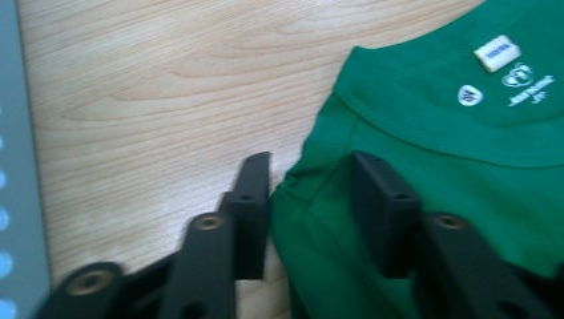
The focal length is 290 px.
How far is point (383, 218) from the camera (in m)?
0.073
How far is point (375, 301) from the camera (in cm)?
8.5
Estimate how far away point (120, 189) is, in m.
0.117
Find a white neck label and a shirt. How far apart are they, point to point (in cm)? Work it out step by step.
White neck label: pixel (498, 53), depth ≈ 11.8 cm
Shirt: pixel (451, 153), depth ≈ 9.9 cm
Difference across the image ≈ 5.2 cm
Depth difference = 11.8 - 9.9 = 1.9 cm
Straight-line distance = √(difference across the image² + depth difference²) = √(5.2² + 1.9²) = 5.5 cm
